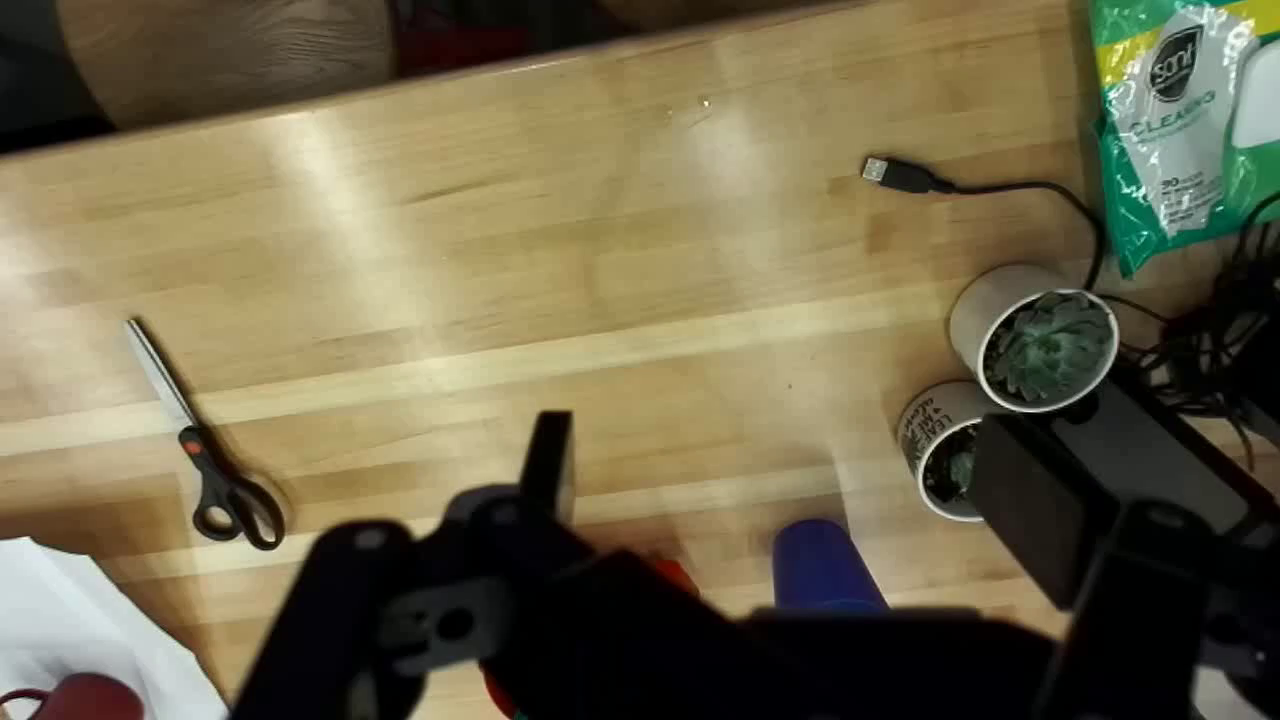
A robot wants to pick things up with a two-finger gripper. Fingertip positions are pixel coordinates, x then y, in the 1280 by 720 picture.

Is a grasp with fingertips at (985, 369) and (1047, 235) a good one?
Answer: No

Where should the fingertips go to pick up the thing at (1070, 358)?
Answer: [[958, 371], [1070, 269]]

